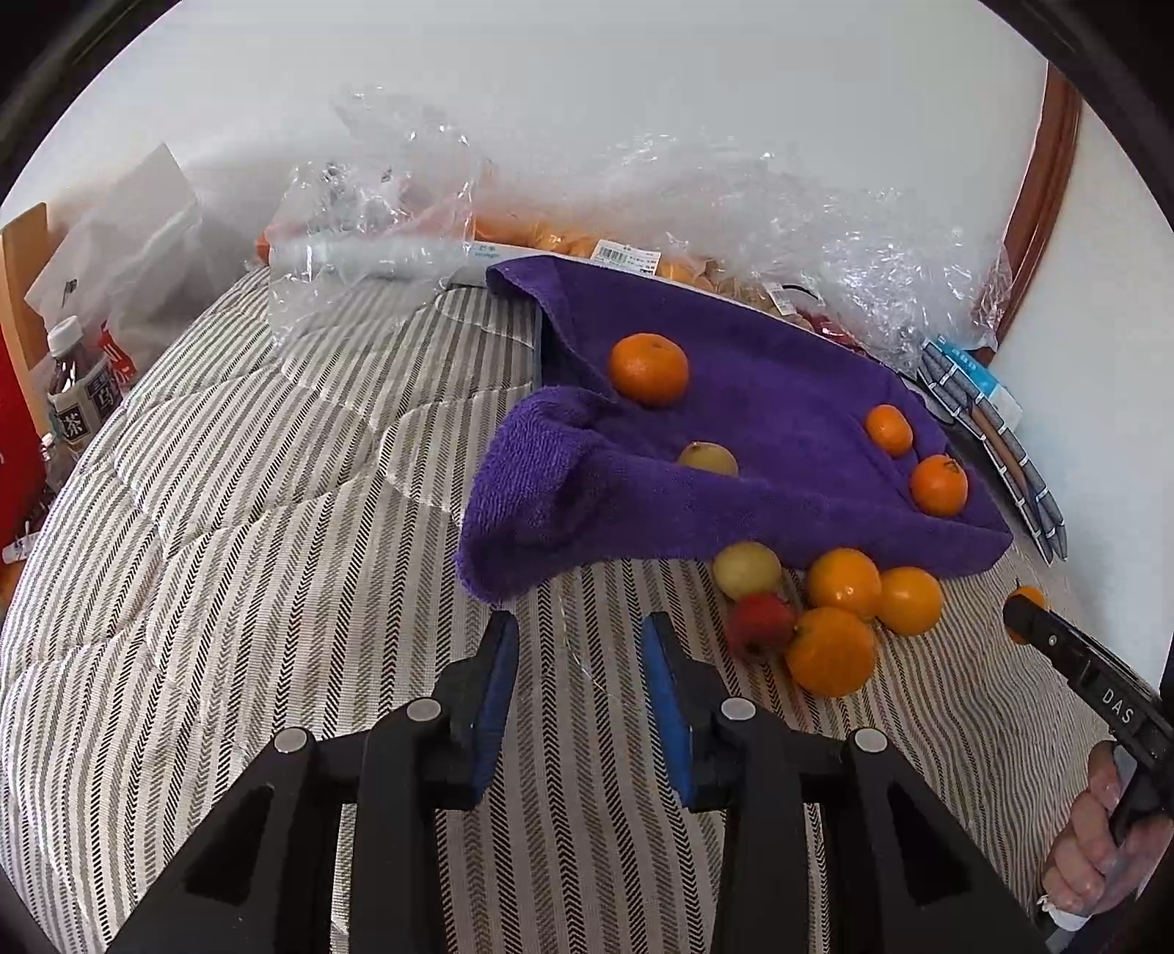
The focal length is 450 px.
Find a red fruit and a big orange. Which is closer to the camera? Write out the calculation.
Red fruit: pixel (760, 627), depth ≈ 13.6 cm
Big orange: pixel (646, 365), depth ≈ 20.8 cm
Comparison: 13.6 < 20.8
Answer: red fruit
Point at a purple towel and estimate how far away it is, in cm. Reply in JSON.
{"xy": [577, 481], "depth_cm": 13.5}
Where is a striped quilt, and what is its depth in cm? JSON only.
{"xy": [242, 561], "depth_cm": 12.2}
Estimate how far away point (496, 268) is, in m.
0.242
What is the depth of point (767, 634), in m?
0.135
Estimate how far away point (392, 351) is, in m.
0.220
